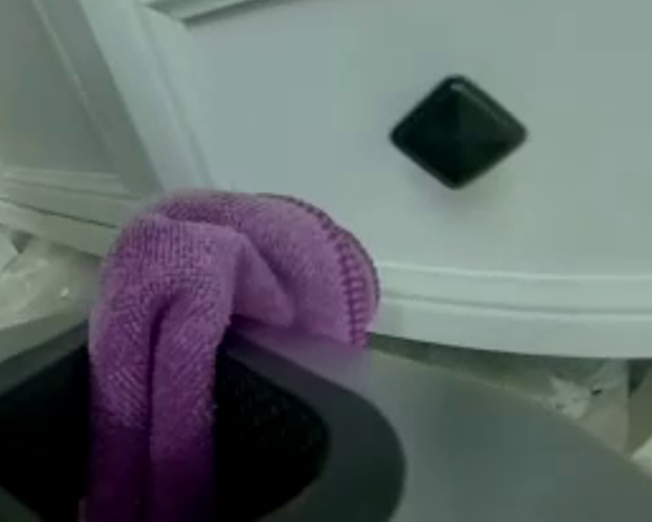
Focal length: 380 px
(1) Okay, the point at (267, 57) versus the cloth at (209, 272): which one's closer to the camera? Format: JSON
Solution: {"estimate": "cloth at (209, 272)"}
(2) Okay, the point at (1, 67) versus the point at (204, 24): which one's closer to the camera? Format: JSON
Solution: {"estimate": "point at (204, 24)"}
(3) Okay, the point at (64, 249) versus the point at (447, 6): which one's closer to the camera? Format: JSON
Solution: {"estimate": "point at (447, 6)"}
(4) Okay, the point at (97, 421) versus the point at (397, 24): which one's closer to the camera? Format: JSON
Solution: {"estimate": "point at (97, 421)"}
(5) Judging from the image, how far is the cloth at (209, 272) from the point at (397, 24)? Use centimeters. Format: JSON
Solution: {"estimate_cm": 9.0}
